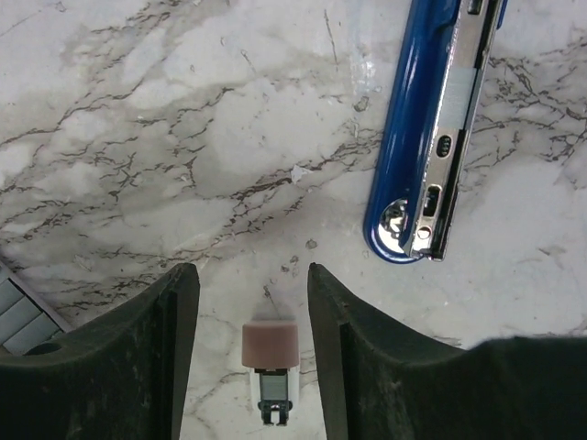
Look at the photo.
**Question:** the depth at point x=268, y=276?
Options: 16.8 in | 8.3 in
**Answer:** 8.3 in

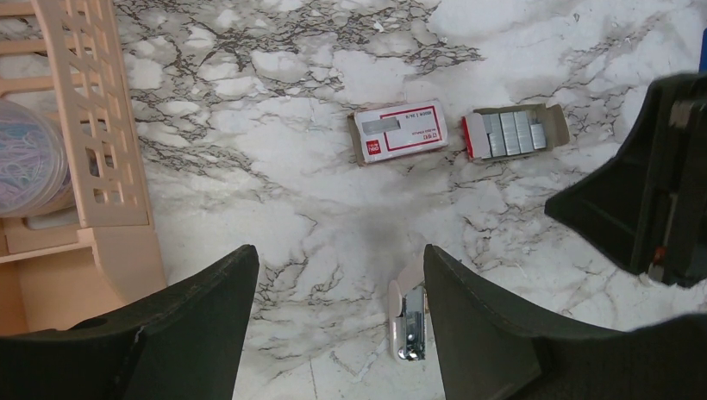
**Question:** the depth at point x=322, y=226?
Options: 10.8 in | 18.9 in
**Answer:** 10.8 in

